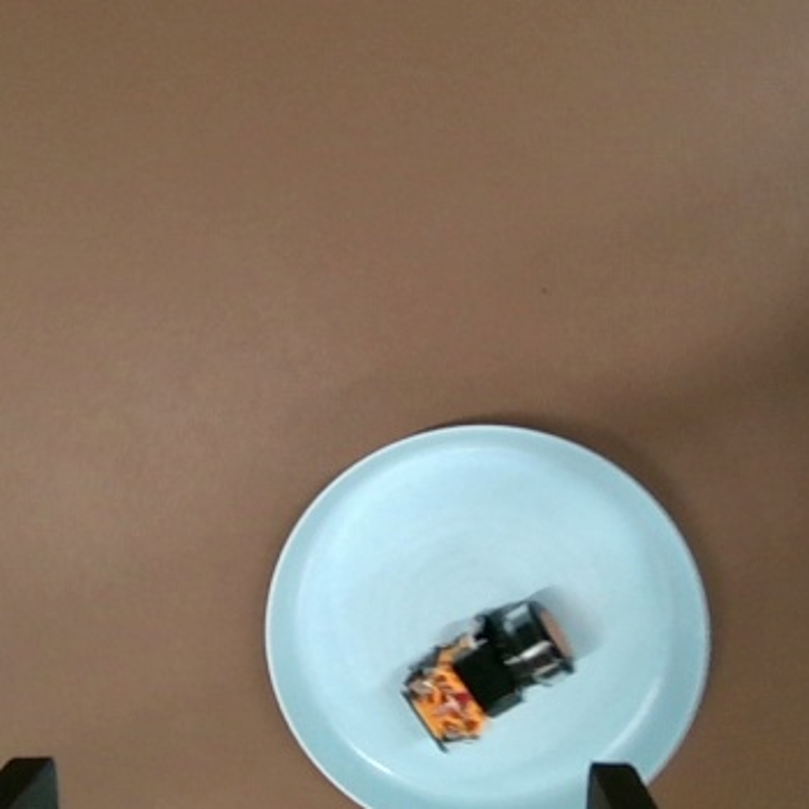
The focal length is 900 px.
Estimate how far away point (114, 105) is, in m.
0.376
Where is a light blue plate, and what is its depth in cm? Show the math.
Location: (456, 521)
Opposite edges: (308, 755), (662, 511)
Span in pixels = sqrt((662 - 308)^2 + (755 - 511)^2) = 430 px
Real span ≈ 18.7 cm
Depth = focal length * real span / span in pixels = 900 * 18.7 / 430 = 39.1 cm
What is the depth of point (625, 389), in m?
0.374
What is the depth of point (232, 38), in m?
0.367
